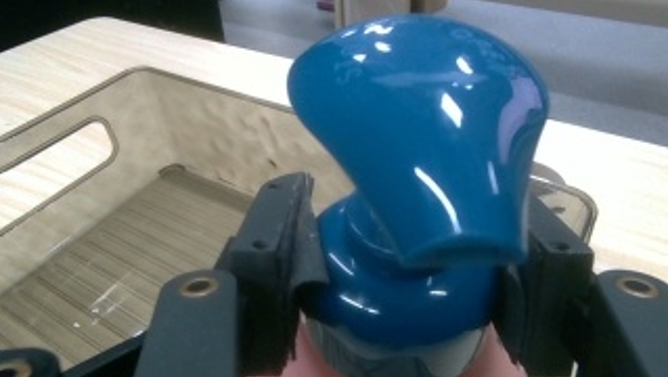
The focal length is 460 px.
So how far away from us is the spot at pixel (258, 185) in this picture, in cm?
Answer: ~29.1 cm.
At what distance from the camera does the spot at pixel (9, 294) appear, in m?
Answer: ~0.246 m.
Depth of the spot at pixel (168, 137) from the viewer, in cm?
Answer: ~30.3 cm.
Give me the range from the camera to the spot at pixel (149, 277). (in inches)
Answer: ~9.9 in.
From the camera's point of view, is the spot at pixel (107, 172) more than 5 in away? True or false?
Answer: True.
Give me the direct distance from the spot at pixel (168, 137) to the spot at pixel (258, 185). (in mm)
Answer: ~70 mm.
